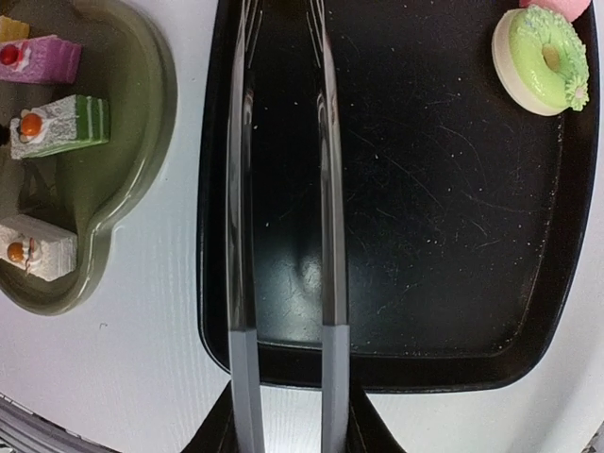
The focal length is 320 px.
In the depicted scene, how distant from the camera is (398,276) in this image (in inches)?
7.51

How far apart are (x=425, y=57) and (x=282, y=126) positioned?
9.5 centimetres

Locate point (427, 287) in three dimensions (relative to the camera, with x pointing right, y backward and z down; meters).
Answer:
(0.084, -0.191, 0.038)

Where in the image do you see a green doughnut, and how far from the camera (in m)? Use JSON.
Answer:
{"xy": [540, 58], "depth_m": 0.129}

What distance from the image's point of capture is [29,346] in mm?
228

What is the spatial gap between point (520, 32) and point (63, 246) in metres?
0.309

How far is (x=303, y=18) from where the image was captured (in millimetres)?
162

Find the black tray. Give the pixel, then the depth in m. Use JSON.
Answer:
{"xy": [426, 237], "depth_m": 0.185}

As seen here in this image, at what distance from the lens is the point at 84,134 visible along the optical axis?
15.5cm

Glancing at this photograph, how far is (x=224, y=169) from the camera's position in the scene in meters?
0.172

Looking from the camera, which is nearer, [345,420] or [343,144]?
[345,420]

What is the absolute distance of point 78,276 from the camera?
19.2 cm

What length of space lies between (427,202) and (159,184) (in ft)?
0.533

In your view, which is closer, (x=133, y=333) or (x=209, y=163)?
(x=209, y=163)

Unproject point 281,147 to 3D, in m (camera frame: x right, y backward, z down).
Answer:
(-0.008, -0.178, -0.045)

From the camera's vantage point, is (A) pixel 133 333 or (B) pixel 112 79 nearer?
(B) pixel 112 79

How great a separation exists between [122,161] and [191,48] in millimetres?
82

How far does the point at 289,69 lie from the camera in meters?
0.169

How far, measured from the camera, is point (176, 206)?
0.624 ft
